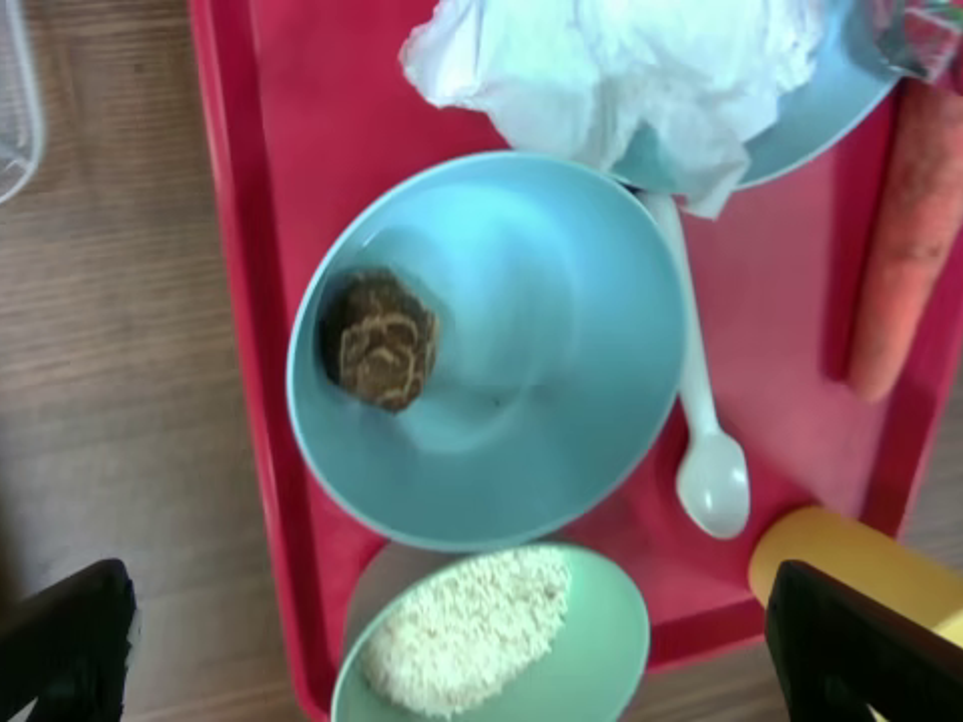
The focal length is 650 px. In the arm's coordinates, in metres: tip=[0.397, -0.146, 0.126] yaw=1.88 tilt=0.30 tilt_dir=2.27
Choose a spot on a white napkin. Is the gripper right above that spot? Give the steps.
White napkin: pixel (582, 71)
Going straight down, the gripper lands at: (352, 361)
Gap right in the image ≈ 0.067 m
Gap up in the image ≈ 0.079 m
Image right, in the arm's axes = (cos(yaw), sin(yaw)) = (cos(1.88), sin(1.88)) = (-0.304, 0.953)
Image up, in the arm's axes = (-sin(yaw), cos(yaw)) = (-0.953, -0.304)
Move = gap right × image right + gap up × image up = 0.067 × (-0.304, 0.953) + 0.079 × (-0.953, -0.304) = (-0.096, 0.040) m
Goal = tip + move = (0.397, -0.146) + (-0.096, 0.040) = (0.301, -0.106) m
Length of the move = √((-0.096)² + 0.040²) = 0.104 m
Lined up (within 0.02 m)? 0.104 ≥ 0.02, so no
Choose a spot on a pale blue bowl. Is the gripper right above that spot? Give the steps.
Pale blue bowl: pixel (520, 241)
Going straight down, the gripper lands at: (352, 361)
Gap right in the image ≈ 0.060 m
Gap up in the image ≈ 0.028 m
Image right, in the arm's axes = (cos(yaw), sin(yaw)) = (cos(1.88), sin(1.88)) = (-0.304, 0.953)
Image up, in the arm's axes = (-sin(yaw), cos(yaw)) = (-0.953, -0.304)
Move = gap right × image right + gap up × image up = 0.060 × (-0.304, 0.953) + 0.028 × (-0.953, -0.304) = (-0.045, 0.049) m
Goal = tip + move = (0.397, -0.146) + (-0.045, 0.049) = (0.352, -0.097) m
Length of the move = √((-0.045)² + 0.049²) = 0.067 m
Lined up (within 0.02 m)? 0.067 ≥ 0.02, so no
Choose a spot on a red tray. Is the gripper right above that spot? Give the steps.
Red tray: pixel (324, 129)
Going straight down, the gripper lands at: (352, 361)
Gap right in the image ≈ -0.002 m
Gap up in the image ≈ 0.064 m
Image right, in the arm's axes = (cos(yaw), sin(yaw)) = (cos(1.88), sin(1.88)) = (-0.304, 0.953)
Image up, in the arm's axes = (-sin(yaw), cos(yaw)) = (-0.953, -0.304)
Move = gap right × image right + gap up × image up = -0.002 × (-0.304, 0.953) + 0.064 × (-0.953, -0.304) = (-0.060, -0.021) m
Goal = tip + move = (0.397, -0.146) + (-0.060, -0.021) = (0.337, -0.167) m
Length of the move = √((-0.060)² + (-0.021)²) = 0.064 m
Lined up (within 0.02 m)? 0.064 ≥ 0.02, so no
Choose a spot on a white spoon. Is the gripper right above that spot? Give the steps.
White spoon: pixel (711, 470)
Going straight down, the gripper lands at: (352, 361)
Gap right in the image ≈ 0.152 m
Gap up in the image ≈ -0.072 m
Image right, in the arm's axes = (cos(yaw), sin(yaw)) = (cos(1.88), sin(1.88)) = (-0.304, 0.953)
Image up, in the arm's axes = (-sin(yaw), cos(yaw)) = (-0.953, -0.304)
Move = gap right × image right + gap up × image up = 0.152 × (-0.304, 0.953) + (-0.072) × (-0.953, -0.304) = (0.022, 0.167) m
Goal = tip + move = (0.397, -0.146) + (0.022, 0.167) = (0.419, 0.021) m
Length of the move = √(0.022² + 0.167²) = 0.168 m
Lined up (within 0.02 m)? 0.168 ≥ 0.02, so no
